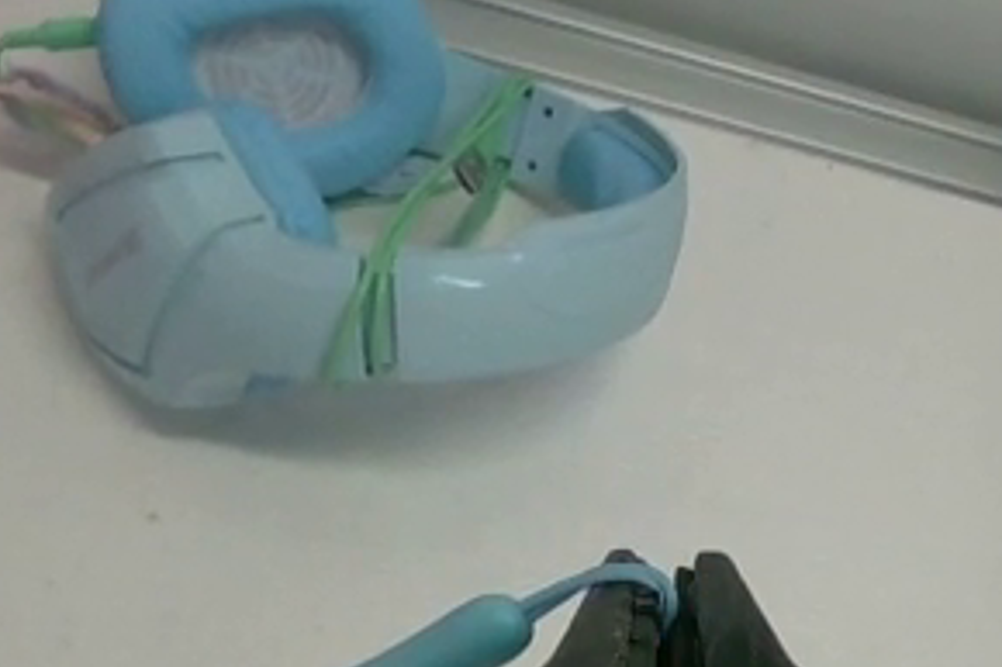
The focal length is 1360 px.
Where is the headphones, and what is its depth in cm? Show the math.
Location: (278, 12)
Opposite edges: (55, 190), (652, 124)
Apparent span = sqrt((652 - 55)**2 + (190 - 124)**2) = 601 px
Physical span ~ 20.4 cm
Depth = focal length * physical span / apparent span = 1360 * 20.4 / 601 = 46.2 cm
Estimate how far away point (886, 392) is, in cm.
54.8
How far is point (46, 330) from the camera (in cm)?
46.7
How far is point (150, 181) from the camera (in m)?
0.396
